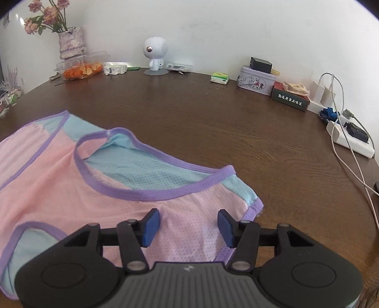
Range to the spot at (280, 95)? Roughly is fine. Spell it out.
four hundred twenty-two millimetres
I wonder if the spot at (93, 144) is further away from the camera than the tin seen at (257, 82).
nope
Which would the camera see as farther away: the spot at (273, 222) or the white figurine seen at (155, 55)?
the white figurine seen at (155, 55)
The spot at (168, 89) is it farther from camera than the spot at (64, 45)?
nope
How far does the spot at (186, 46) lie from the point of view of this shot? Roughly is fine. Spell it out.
five hundred thirty-seven millimetres
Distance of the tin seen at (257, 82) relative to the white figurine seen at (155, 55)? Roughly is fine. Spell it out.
three hundred eighteen millimetres
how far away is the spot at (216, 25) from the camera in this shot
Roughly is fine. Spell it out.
four hundred fifty-six millimetres
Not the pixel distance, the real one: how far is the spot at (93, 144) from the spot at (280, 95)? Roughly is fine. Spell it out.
four hundred fifty millimetres
